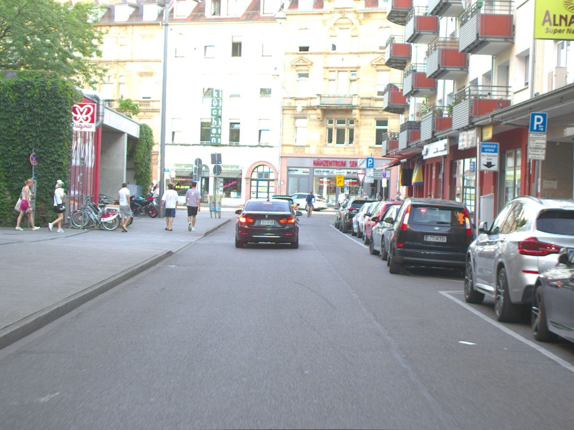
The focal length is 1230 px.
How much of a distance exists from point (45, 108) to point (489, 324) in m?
30.1

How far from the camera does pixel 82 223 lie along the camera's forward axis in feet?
147

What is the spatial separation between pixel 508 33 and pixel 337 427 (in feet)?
112

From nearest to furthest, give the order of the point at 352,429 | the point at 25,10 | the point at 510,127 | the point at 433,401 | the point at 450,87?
the point at 352,429 → the point at 433,401 → the point at 510,127 → the point at 25,10 → the point at 450,87

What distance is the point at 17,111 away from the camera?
142 feet

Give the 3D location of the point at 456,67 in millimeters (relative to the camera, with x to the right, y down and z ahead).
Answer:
(7010, -6081, 50741)

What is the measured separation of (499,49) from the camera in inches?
1682

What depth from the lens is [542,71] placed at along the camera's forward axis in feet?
125

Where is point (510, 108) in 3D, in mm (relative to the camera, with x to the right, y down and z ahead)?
(6733, -3207, 36966)

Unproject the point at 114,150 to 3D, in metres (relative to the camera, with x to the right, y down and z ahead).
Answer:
(-8.67, -3.22, 61.72)

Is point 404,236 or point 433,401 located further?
point 404,236

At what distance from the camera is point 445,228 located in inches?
970

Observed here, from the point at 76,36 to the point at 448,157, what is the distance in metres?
18.6

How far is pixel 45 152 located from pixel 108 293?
25.9m

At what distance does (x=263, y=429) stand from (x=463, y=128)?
3708 centimetres

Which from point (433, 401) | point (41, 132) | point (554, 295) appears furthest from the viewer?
point (41, 132)

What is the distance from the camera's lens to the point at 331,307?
16931 millimetres

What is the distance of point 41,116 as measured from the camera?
43.4m

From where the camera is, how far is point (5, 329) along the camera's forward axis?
12.8m

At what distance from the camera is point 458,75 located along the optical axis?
52.3 metres

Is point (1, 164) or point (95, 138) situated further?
point (95, 138)

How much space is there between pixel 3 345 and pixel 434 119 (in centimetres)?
5048
